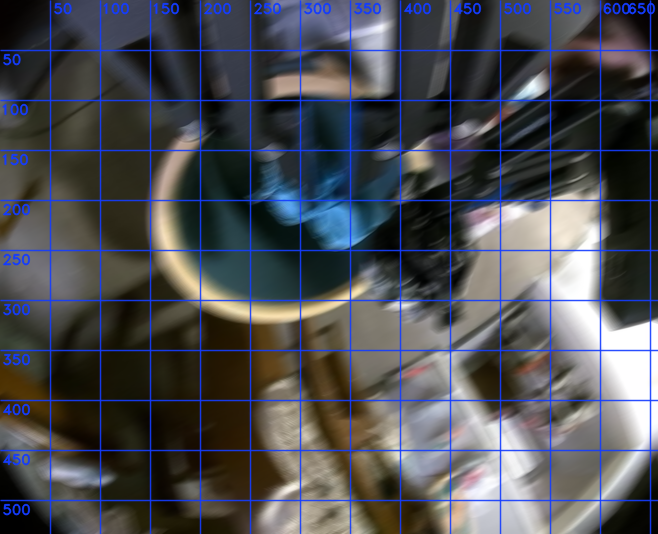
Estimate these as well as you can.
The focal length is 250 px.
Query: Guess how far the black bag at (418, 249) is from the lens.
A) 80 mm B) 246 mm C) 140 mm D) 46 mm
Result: C
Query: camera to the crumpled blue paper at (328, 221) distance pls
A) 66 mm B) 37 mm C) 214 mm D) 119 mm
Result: D
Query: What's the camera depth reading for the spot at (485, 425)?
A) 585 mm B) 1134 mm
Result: B
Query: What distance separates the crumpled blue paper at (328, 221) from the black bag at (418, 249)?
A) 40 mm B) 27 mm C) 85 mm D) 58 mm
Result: D
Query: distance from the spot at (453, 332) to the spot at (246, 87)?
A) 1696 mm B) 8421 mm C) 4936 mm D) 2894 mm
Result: A
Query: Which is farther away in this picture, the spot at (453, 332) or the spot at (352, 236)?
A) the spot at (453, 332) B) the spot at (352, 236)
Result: A
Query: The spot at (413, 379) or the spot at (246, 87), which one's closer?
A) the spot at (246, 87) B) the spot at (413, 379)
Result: A
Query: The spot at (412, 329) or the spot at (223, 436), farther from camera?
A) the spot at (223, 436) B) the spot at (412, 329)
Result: B
